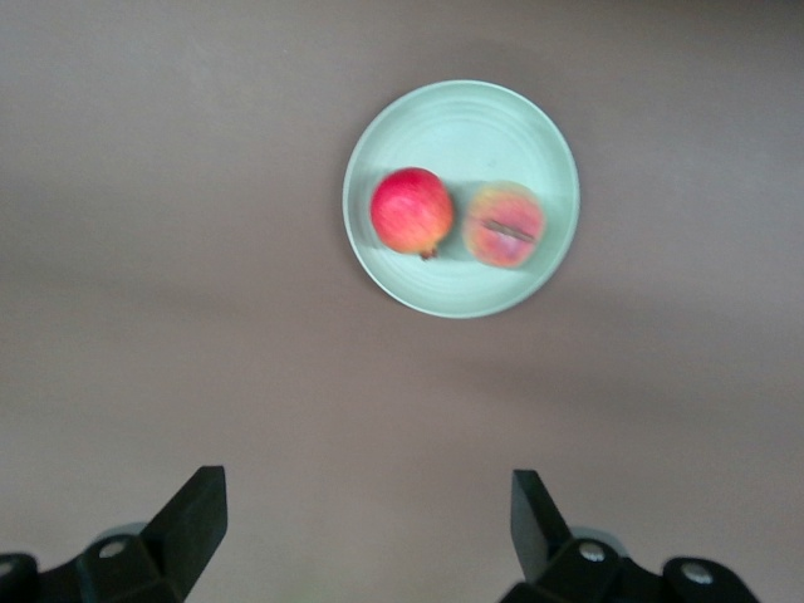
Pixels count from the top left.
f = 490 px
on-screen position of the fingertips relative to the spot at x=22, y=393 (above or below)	below
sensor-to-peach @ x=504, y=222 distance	43.3 cm
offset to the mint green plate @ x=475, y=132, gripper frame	right 8.2 cm / up 18.9 cm / forward 33.1 cm
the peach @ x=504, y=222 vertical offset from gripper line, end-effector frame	up 9.9 cm
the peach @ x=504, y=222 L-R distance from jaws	right 10.2 cm
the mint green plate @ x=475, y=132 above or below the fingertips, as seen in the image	above
